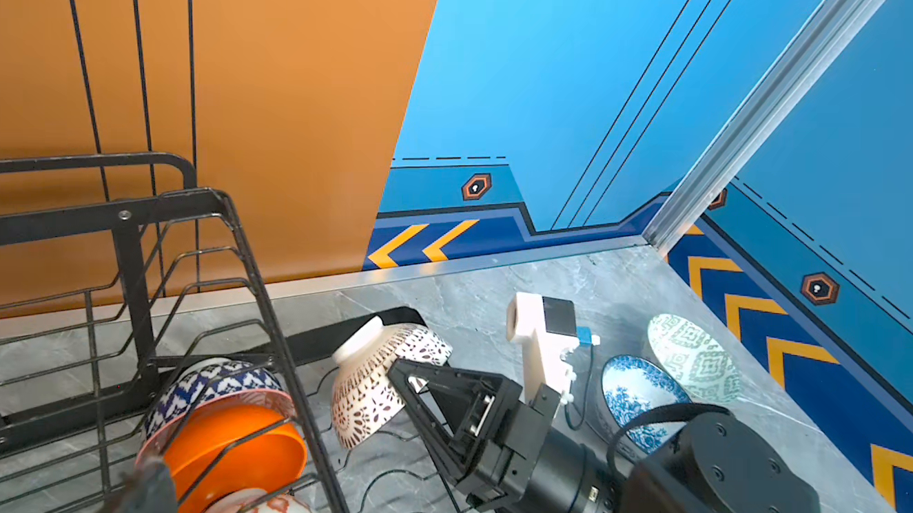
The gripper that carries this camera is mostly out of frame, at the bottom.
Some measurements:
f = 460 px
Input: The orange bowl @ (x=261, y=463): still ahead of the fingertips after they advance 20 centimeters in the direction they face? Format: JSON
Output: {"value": false}
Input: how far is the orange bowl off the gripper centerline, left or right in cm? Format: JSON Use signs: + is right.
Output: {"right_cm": -10.1}
